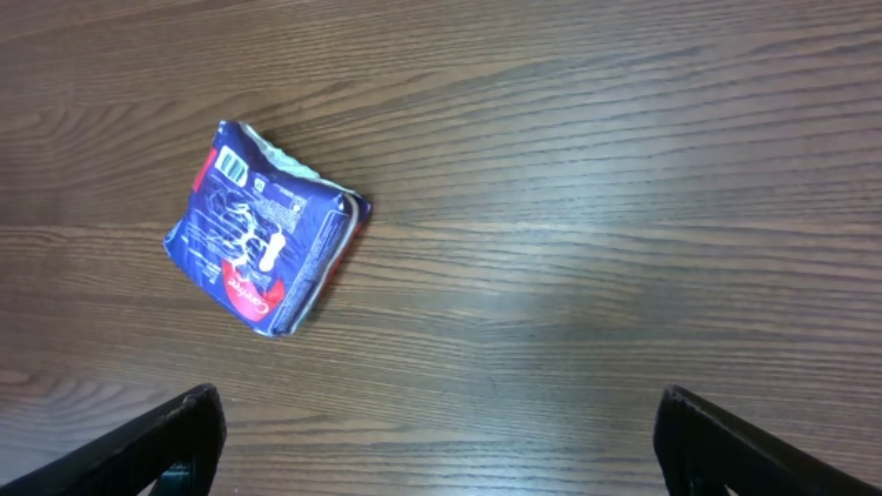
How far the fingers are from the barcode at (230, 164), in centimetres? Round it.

The gap is 30 cm.

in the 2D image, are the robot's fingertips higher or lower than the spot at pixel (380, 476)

The robot's fingertips are higher in the 2D image.

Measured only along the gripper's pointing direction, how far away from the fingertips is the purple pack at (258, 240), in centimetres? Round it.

Approx. 23 cm.

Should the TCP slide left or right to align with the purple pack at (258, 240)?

Left, I think.

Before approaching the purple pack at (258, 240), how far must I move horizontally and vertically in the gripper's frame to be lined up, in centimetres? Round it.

You'd move 13 cm to the left and 6 cm down.

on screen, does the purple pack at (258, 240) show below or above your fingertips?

The purple pack at (258, 240) appears above the fingertips in the photo.

